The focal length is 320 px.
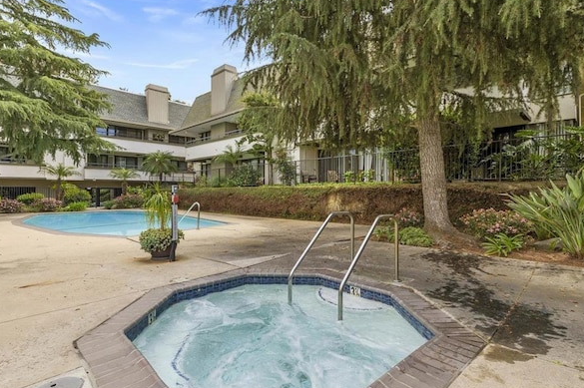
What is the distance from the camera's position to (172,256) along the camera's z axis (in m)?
5.97

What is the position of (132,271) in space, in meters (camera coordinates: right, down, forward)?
(-2.59, 1.26, 5.24)

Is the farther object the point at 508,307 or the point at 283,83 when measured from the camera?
the point at 283,83

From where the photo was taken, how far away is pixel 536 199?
6.13 metres

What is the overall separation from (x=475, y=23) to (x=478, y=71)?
119 cm

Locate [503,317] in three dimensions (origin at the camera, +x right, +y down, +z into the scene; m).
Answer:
(2.13, 1.25, 3.27)

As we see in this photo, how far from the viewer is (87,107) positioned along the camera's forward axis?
66.0ft

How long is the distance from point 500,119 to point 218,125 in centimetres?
2135

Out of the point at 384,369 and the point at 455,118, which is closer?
the point at 384,369

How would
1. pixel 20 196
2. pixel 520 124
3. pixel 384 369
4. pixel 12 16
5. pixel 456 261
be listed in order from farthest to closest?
1. pixel 20 196
2. pixel 12 16
3. pixel 520 124
4. pixel 456 261
5. pixel 384 369

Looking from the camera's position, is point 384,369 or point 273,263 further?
point 273,263

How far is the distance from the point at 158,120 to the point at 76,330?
3271cm

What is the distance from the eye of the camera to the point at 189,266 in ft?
18.3

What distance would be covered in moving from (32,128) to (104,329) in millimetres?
18407

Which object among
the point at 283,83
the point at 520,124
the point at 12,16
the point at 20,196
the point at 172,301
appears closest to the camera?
the point at 172,301

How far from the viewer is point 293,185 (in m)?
16.4

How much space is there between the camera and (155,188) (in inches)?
253

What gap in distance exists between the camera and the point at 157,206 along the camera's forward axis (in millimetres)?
6011

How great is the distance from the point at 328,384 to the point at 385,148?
8.81 m

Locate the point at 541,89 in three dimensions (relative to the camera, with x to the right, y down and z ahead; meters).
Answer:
(4.69, -1.97, 6.04)

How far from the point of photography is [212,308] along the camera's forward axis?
4.34 m

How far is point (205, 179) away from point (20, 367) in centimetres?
2062

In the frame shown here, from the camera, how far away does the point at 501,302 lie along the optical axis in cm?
372
